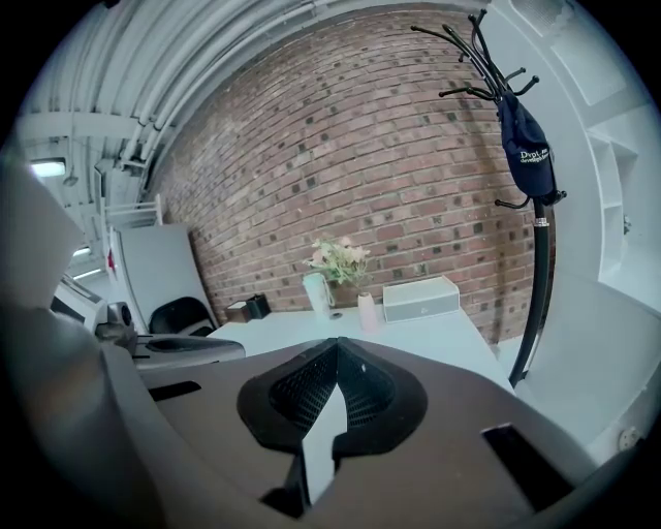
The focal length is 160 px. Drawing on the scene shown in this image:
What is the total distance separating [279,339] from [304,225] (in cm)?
50.1

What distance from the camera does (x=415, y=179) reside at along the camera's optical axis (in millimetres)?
514

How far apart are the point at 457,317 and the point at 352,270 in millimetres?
359

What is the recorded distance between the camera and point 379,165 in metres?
0.540

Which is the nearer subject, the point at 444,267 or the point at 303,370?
the point at 303,370

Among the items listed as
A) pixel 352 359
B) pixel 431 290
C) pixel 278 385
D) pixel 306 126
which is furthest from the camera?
pixel 306 126

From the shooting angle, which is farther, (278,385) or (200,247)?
(200,247)

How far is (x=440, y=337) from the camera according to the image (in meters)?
0.355

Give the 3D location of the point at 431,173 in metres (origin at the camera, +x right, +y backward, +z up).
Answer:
(0.365, -0.490, 0.348)

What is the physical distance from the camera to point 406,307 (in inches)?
18.17

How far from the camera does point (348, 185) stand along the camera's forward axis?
0.592m

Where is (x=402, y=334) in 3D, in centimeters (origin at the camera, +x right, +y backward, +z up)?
(20.0, -42.4, -20.9)

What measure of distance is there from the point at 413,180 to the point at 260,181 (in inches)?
27.99

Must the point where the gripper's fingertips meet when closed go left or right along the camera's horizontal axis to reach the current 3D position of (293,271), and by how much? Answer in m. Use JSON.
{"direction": "left", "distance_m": 0.200}

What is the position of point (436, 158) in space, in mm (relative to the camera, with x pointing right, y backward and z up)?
(387, -469, 405)

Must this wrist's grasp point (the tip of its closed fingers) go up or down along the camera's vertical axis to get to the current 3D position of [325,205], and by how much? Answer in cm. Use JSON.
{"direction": "up", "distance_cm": 30.5}

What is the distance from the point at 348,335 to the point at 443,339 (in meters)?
0.293

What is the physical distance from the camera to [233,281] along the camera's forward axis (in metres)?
0.926

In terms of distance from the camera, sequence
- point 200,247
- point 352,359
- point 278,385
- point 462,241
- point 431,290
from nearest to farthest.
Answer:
point 278,385
point 352,359
point 431,290
point 462,241
point 200,247

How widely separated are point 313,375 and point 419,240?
619 mm

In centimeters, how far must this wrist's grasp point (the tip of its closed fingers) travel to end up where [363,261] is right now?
37.0

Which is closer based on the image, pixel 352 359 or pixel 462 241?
pixel 352 359

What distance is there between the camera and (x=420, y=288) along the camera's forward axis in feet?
1.667

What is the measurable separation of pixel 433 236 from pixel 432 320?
320 millimetres

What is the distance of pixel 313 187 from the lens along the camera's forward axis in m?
0.635

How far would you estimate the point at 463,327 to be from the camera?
0.350 metres

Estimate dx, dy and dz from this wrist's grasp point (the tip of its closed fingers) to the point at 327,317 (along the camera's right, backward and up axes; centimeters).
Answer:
(-2.5, -54.3, -17.6)
